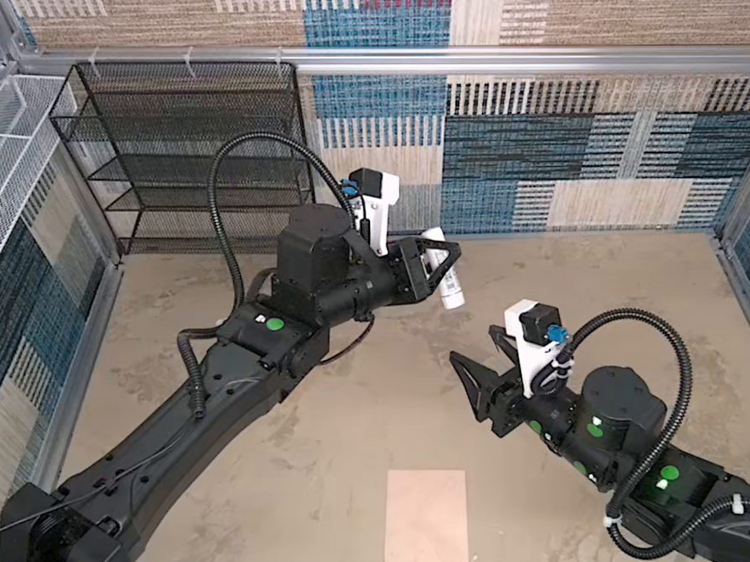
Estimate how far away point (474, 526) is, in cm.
87.6
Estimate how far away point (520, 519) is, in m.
0.889
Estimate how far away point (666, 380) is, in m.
1.029
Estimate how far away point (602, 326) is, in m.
0.586
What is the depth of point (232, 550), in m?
0.866
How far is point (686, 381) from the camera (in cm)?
54.8
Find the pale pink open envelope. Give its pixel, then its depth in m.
(426, 533), 0.882 m
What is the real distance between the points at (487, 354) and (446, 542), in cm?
31.3
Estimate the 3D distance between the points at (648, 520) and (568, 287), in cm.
63.6
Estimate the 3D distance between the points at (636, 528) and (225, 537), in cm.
55.6
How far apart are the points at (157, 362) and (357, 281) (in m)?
0.566
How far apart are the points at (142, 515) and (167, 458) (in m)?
0.042
